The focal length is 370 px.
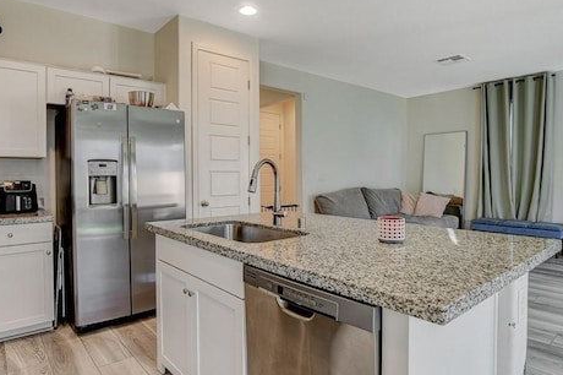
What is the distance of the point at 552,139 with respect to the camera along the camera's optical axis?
5168 millimetres

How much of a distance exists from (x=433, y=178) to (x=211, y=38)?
4.70m

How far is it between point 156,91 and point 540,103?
513 cm

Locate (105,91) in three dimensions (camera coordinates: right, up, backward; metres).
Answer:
(-1.49, 0.82, -3.10)

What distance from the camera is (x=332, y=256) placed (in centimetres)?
127

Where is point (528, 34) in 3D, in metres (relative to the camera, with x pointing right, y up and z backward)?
(2.51, 1.55, -3.75)

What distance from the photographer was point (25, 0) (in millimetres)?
2938

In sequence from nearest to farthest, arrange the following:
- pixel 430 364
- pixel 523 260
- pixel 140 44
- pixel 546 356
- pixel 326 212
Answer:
pixel 430 364
pixel 523 260
pixel 546 356
pixel 140 44
pixel 326 212

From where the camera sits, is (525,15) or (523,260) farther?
(525,15)

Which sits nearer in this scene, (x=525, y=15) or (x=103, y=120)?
(x=103, y=120)

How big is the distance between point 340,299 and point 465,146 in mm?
5981

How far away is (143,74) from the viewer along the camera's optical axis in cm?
356

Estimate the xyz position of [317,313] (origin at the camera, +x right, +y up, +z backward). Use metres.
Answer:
(0.11, -0.37, -1.07)

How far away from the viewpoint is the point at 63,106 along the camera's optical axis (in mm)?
2875

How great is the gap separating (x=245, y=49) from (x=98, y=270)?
2.45 meters

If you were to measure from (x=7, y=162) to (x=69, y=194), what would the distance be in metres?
0.69

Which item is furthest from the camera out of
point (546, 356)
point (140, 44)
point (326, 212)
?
point (326, 212)

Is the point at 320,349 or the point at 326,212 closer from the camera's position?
the point at 320,349

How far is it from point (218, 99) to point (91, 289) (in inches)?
77.2

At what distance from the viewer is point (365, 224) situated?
210cm

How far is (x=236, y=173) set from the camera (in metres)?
3.67

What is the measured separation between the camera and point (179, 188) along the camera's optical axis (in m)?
3.08

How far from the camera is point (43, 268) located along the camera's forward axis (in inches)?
104
